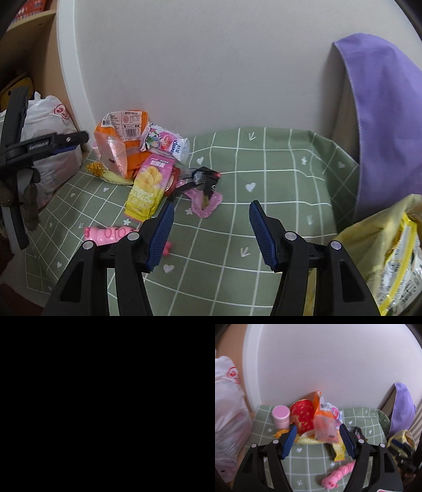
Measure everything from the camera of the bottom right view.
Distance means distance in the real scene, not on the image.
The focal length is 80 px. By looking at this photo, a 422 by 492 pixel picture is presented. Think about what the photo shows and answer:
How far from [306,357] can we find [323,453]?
27.3 cm

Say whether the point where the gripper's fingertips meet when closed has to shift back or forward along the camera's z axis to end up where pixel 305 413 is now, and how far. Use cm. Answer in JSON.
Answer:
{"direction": "forward", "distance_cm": 7.2}

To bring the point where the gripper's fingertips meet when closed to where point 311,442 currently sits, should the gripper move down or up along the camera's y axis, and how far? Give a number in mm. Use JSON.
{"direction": "down", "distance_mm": 59}

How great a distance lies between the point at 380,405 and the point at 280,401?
1.600 feet

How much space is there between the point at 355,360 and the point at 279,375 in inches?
9.14

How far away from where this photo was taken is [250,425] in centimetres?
18.3

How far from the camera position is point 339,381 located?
238 millimetres

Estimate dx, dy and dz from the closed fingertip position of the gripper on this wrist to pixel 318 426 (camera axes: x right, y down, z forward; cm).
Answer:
(0.2, 0.4, 2.0)

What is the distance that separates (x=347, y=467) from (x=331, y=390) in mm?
248

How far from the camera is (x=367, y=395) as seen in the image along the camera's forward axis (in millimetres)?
287

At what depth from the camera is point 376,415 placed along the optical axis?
0.323 metres

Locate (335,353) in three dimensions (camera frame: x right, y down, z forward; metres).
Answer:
(0.050, -0.143, 0.176)

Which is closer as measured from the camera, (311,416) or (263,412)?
(311,416)

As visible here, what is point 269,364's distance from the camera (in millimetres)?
171

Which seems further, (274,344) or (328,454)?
(328,454)

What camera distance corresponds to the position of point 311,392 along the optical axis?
254 millimetres

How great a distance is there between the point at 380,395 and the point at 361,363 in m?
0.212

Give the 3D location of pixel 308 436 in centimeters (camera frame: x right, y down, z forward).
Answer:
(-2.2, 7.7, 19.3)

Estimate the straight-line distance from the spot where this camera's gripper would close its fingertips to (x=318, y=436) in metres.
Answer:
0.039

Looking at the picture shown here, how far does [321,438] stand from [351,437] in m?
0.092

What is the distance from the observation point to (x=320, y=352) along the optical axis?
0.566ft

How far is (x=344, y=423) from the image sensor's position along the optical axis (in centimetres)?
29.0

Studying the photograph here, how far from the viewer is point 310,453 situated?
7.81 inches

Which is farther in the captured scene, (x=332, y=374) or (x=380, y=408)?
(x=380, y=408)

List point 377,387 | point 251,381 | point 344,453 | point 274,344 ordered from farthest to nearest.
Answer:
1. point 377,387
2. point 344,453
3. point 251,381
4. point 274,344

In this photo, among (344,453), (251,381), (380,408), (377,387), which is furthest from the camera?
(380,408)

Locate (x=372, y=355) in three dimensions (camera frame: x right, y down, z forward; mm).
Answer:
(181, -169, 173)
